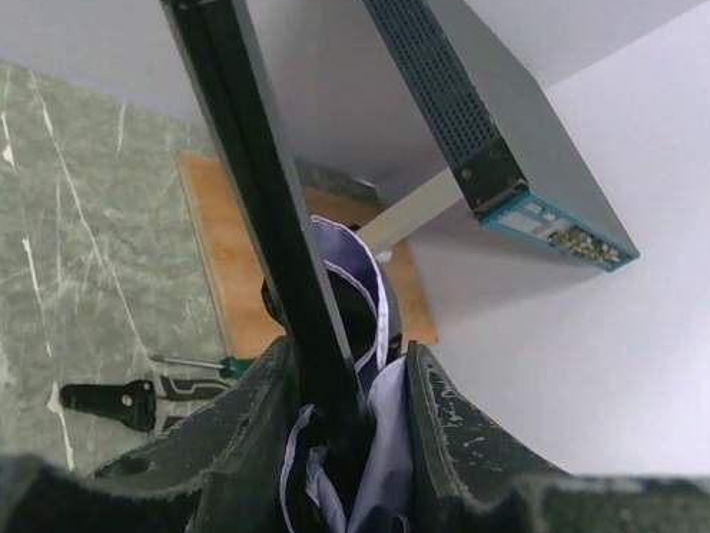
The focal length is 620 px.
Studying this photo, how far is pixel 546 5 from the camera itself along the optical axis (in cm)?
70.3

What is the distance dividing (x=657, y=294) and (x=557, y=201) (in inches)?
16.68

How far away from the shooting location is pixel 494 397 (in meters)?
0.902

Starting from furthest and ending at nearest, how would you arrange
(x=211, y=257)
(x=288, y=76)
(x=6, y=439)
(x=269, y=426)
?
1. (x=288, y=76)
2. (x=211, y=257)
3. (x=6, y=439)
4. (x=269, y=426)

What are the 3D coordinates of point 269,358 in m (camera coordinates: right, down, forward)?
(-0.017, 0.019, 0.126)

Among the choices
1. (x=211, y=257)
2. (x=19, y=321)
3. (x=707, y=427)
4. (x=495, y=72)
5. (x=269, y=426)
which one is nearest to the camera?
(x=269, y=426)

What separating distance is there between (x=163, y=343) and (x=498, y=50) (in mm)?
450

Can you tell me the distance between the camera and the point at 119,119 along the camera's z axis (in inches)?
23.63

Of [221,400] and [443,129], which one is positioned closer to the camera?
[221,400]

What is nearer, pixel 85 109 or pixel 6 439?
pixel 6 439

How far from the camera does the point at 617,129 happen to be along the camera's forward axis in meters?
0.832

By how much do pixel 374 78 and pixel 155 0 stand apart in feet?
0.932

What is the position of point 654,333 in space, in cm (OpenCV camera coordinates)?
(39.5, 8.8, 79.0)

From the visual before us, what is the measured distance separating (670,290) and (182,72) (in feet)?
2.107

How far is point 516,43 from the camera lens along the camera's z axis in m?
0.756

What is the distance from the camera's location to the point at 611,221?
2.326ft

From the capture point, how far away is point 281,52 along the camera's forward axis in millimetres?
633

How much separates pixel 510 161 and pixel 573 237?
16.3cm

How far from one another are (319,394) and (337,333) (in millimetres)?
13

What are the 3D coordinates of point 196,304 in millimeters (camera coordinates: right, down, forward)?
(-147, 36, 585)

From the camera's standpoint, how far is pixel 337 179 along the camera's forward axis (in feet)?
3.026

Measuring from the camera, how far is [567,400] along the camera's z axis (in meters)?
0.845

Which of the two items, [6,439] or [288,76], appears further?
[288,76]
